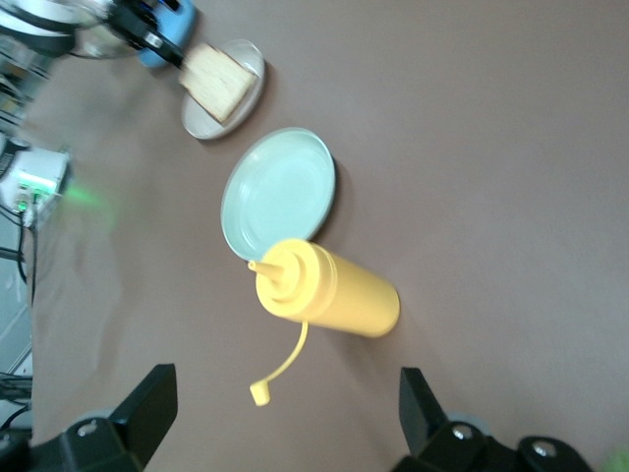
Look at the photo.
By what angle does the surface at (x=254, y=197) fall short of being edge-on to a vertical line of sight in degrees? 87
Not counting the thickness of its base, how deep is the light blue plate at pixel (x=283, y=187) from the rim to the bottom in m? 0.016
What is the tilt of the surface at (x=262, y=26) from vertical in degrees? 90
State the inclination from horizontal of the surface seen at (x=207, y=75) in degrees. 12
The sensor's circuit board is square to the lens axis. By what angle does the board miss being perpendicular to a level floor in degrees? 51
